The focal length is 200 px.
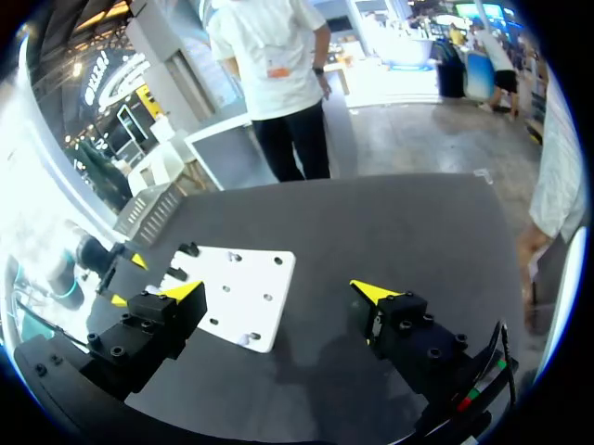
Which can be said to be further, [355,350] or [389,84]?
[389,84]

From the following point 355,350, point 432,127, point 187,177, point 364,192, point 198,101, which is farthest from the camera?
point 198,101

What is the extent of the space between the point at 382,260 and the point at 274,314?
0.549 ft

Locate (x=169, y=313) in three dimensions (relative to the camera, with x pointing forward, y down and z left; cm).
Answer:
(6.2, 4.0, 4.7)

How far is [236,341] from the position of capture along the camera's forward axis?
0.237m

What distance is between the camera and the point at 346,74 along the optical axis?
2328 millimetres

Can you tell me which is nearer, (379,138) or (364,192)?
(364,192)

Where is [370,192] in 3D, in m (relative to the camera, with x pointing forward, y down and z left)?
(0.329, -0.043, -0.153)

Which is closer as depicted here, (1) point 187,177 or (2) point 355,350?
(2) point 355,350

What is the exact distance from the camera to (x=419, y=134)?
1428 mm

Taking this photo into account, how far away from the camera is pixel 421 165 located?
1.206 meters

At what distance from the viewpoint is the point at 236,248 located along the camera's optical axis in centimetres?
36.4

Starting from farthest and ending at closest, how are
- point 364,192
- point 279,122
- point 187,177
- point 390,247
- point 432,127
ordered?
1. point 187,177
2. point 432,127
3. point 279,122
4. point 364,192
5. point 390,247

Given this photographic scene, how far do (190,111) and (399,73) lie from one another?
3407 millimetres

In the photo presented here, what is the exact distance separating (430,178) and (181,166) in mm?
2121

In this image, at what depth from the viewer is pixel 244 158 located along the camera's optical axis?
6.661 ft

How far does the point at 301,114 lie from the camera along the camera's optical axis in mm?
774

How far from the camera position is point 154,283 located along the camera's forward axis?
0.387 meters

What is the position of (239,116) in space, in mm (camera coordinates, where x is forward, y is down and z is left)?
(1060, -607, 276)

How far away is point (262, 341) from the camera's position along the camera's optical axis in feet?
0.742

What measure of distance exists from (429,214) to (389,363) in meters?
0.224

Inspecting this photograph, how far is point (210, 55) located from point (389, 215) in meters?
3.419

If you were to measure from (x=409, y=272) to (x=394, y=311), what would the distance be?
0.650 ft
